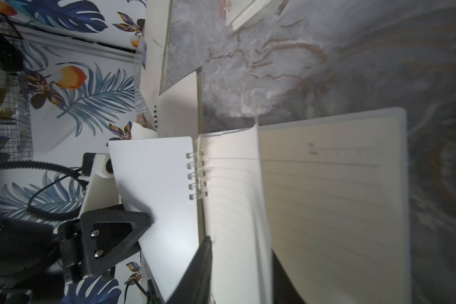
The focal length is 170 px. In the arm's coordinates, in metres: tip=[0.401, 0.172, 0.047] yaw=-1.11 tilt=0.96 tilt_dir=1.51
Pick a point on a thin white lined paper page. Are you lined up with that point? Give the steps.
Thin white lined paper page: pixel (337, 193)
Where the gripper would land if lowered straight down: (282, 224)
Gap right in the image: about 0.035 m
Gap up in the image: about 0.030 m
Image right, in the arm's axes = (cos(yaw), sin(yaw)) = (cos(-1.11), sin(-1.11)) = (0.445, -0.896)
Image up, in the arm's axes = (-sin(yaw), cos(yaw)) = (0.896, 0.445)
Move = gap right * image right + gap up * image up = 0.035 * (0.445, -0.896) + 0.030 * (0.896, 0.445) = (0.042, -0.018) m
Goal = tip + move = (0.401, 0.172) + (0.042, -0.018) = (0.443, 0.154) m
Length of the move = sqrt(0.042^2 + (-0.018)^2) = 0.046 m
Lined up (within 0.02 m)? 0.046 >= 0.02, so no
